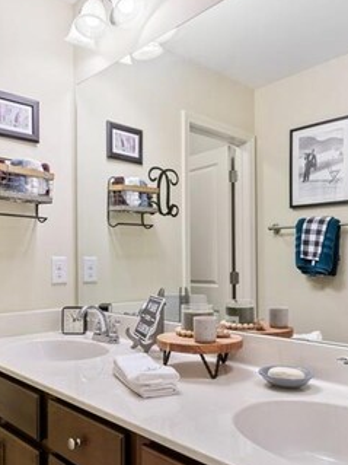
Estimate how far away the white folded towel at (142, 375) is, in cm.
102.0
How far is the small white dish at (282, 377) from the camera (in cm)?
103.8
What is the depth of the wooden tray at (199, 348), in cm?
119.7
